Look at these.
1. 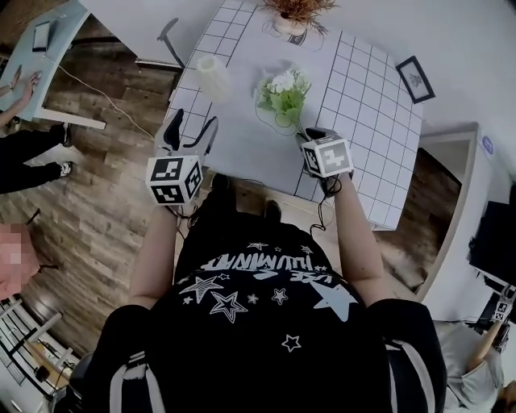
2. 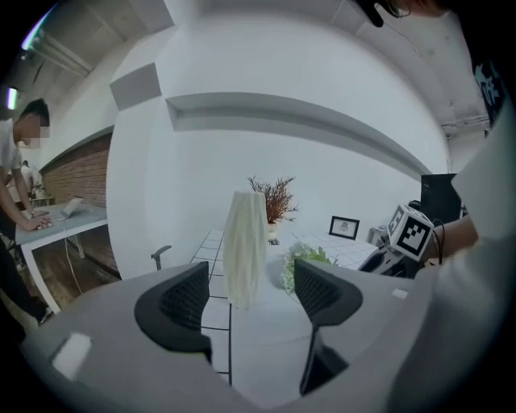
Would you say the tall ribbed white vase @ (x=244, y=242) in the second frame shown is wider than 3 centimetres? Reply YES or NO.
YES
